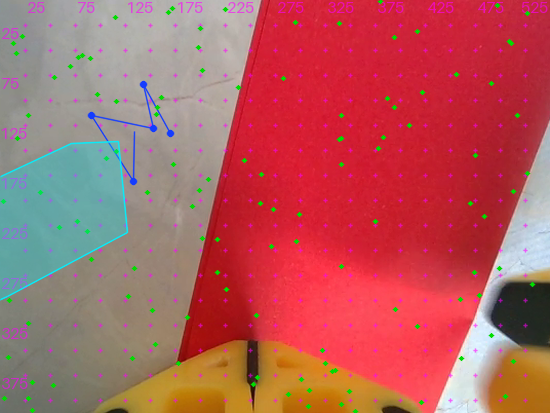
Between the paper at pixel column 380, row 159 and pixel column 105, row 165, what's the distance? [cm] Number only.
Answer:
6.1
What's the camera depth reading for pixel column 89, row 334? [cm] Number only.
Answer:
6.6
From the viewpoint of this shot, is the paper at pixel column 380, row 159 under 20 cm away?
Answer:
Yes.
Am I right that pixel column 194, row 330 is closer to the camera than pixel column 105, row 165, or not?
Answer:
No.
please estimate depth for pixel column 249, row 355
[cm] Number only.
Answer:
7.9
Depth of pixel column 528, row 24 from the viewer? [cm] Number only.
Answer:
10.9
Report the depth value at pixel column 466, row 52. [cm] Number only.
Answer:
9.9
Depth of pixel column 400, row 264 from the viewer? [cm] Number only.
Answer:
11.1
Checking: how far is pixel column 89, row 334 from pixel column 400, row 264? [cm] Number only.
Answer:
7.9
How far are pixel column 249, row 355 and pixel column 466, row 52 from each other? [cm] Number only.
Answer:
8.6
